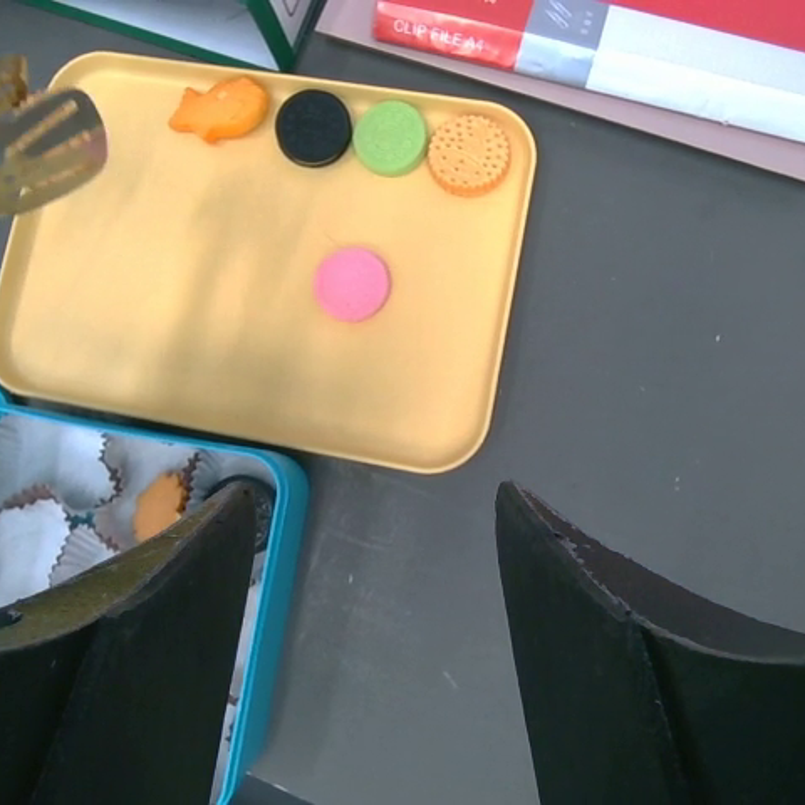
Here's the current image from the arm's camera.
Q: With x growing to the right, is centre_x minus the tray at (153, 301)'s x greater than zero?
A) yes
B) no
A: A
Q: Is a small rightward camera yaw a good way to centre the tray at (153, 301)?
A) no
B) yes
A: A
